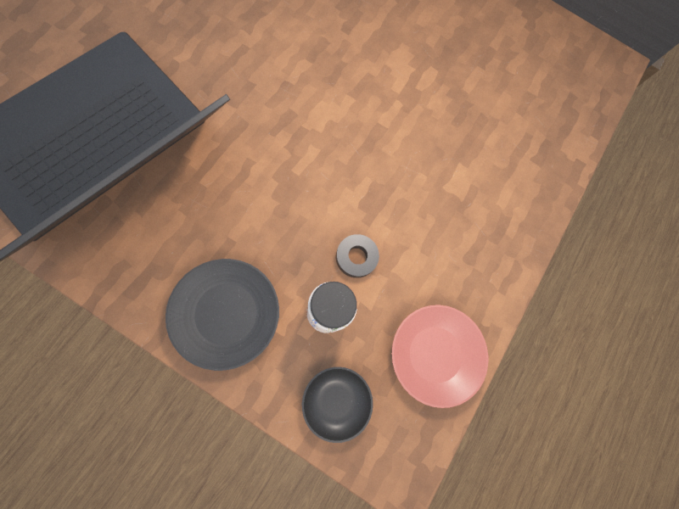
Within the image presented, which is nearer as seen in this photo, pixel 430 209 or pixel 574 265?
pixel 430 209

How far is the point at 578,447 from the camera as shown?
4.992 ft

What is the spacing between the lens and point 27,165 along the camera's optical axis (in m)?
0.601

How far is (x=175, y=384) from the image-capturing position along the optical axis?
142.4 centimetres

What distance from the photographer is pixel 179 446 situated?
1378 mm

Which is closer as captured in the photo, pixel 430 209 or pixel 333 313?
pixel 333 313

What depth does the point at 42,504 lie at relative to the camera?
129.5cm

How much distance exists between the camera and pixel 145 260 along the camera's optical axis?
1.962ft

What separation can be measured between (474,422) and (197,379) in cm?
129.7

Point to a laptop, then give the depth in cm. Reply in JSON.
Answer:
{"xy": [86, 134], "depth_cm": 62.4}

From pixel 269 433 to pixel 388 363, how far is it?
0.208 meters

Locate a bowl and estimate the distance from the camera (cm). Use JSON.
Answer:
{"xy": [337, 405], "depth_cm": 57.4}

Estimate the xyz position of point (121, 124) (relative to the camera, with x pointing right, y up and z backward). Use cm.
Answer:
(-36.8, 22.0, -63.3)

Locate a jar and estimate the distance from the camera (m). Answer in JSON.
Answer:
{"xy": [331, 307], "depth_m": 0.484}

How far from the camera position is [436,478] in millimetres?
568

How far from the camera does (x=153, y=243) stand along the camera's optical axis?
1.988 feet

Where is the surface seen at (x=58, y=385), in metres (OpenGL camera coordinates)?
(-1.038, -0.484, -1.384)

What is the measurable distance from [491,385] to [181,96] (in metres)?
1.505

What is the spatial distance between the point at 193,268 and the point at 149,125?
268mm

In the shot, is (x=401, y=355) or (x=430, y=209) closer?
(x=401, y=355)
